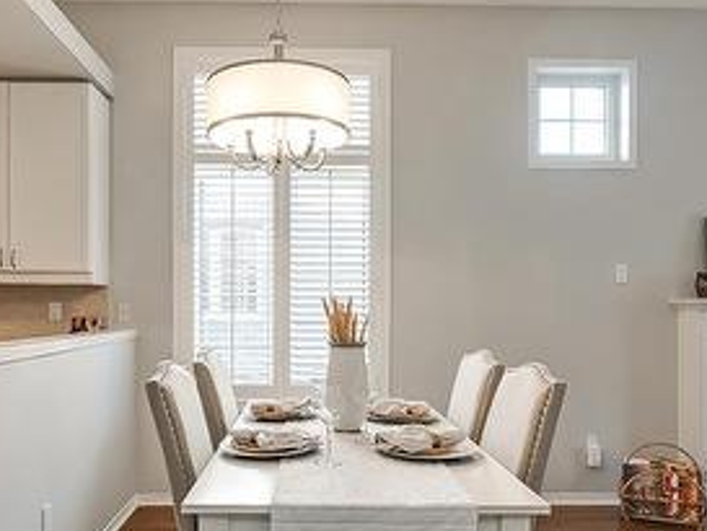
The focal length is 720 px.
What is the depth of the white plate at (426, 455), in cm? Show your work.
Edge pixels: (378, 452), (477, 448)
True size ≈ 29.7 cm
Apparent size = √((477 − 378)² + (452 − 448)²) = 99 px
Distance from the camera = focal length × true size ÷ apparent size = 720 × 29.7 ÷ 99 = 216.0 cm
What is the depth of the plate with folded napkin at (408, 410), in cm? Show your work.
Edge pixels: (366, 415), (439, 415)
True size ≈ 28.2 cm
Apparent size = 439 − 366 = 73 px
Distance from the camera = focal length × true size ÷ apparent size = 720 × 28.2 ÷ 73 = 278.1 cm
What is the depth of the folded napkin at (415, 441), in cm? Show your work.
Edge pixels: (373, 441), (468, 439)
True size ≈ 29.4 cm
Apparent size = √((468 − 373)² + (441 − 439)²) = 95 px
Distance from the camera = focal length × true size ÷ apparent size = 720 × 29.4 ÷ 95 = 222.8 cm
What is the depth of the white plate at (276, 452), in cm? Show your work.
Edge pixels: (221, 453), (320, 449)
True size ≈ 29.4 cm
Apparent size = √((320 − 221)² + (453 − 449)²) = 99 px
Distance from the camera = focal length × true size ÷ apparent size = 720 × 29.4 ÷ 99 = 213.8 cm
